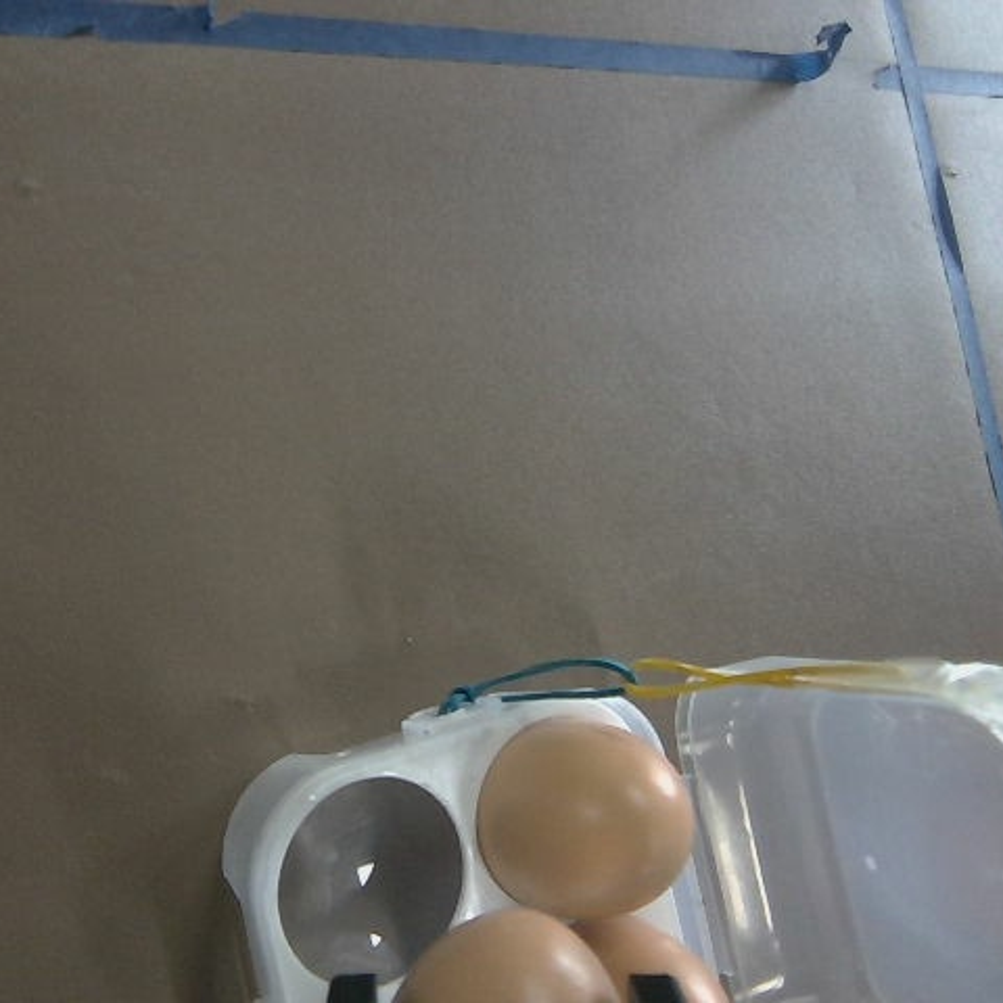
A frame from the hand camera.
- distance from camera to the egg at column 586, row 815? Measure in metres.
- 0.205m
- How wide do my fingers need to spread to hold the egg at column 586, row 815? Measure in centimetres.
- 4.6cm
